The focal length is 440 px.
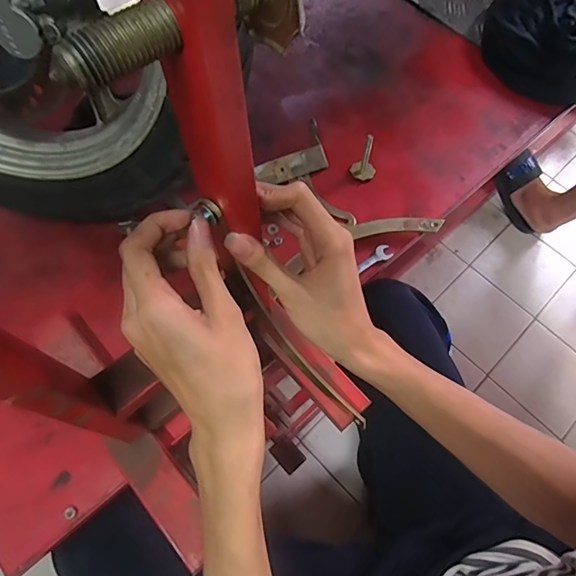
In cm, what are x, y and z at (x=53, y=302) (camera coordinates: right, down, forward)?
(-26.3, 1.7, 51.1)

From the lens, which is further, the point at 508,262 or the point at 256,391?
the point at 508,262

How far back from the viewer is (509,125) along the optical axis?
0.64 metres

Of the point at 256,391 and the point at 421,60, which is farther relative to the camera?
the point at 421,60

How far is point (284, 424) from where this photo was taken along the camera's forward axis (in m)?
0.92

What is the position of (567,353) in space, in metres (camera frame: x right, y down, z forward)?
(0.668, 0.157, 0.994)

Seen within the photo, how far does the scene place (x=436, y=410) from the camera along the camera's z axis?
1.047 feet

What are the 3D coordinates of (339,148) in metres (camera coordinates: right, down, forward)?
(0.073, -0.197, 0.620)

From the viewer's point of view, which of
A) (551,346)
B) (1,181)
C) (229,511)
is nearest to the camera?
(229,511)

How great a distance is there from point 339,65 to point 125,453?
2.066ft

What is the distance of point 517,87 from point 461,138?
0.453 ft

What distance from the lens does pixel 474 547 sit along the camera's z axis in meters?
0.48

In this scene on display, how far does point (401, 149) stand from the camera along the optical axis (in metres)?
0.63

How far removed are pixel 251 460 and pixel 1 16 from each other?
341mm

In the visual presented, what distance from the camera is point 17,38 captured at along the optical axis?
0.33 metres

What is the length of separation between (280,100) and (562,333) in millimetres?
859

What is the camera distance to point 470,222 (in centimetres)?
113.6

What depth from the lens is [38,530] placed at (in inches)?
16.19

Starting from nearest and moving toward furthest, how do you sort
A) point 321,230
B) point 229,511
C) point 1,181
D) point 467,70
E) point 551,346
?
point 229,511 → point 321,230 → point 1,181 → point 467,70 → point 551,346

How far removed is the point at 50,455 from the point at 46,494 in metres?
0.04

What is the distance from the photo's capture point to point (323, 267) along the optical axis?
29.5 centimetres

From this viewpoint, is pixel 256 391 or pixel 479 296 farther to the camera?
pixel 479 296

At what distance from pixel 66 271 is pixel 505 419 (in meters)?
0.50
